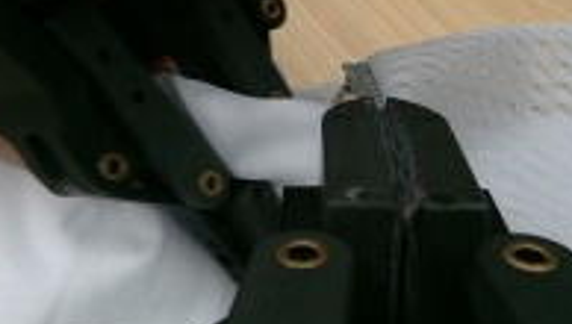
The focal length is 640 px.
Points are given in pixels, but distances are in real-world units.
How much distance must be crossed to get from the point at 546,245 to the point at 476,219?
1.0cm

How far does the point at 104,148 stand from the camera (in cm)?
9.9

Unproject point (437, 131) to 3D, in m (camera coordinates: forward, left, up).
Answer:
(0.117, -0.028, 0.006)

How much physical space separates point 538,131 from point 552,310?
0.555 ft

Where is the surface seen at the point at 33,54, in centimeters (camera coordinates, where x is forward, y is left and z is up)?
(8.7, 3.4, 1.5)

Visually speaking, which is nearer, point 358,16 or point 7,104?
point 7,104

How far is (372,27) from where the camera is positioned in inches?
12.47

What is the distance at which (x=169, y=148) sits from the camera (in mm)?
108

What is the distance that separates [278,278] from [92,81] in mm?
40

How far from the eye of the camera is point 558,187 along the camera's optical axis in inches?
9.12

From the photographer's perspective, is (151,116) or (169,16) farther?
(169,16)

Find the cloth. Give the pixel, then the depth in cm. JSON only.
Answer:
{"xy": [28, 251], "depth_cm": 15.2}

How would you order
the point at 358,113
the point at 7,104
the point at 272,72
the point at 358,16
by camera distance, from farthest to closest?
the point at 358,16
the point at 272,72
the point at 358,113
the point at 7,104

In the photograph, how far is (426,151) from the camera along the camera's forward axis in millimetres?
110

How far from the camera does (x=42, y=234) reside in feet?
0.502

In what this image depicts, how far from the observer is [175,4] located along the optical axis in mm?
128

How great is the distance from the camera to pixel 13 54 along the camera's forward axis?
0.085 metres

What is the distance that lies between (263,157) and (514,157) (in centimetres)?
12.8
